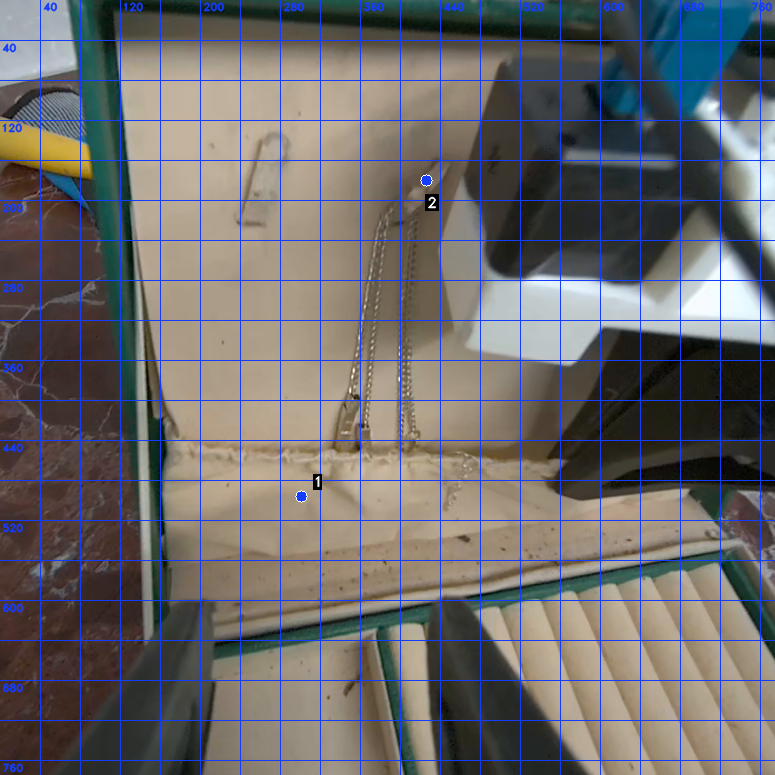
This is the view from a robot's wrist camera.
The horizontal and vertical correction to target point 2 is 28 millimeters to the right and 59 millimeters up.
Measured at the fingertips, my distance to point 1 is 85 millimeters.
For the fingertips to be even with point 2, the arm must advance 72 millimeters.
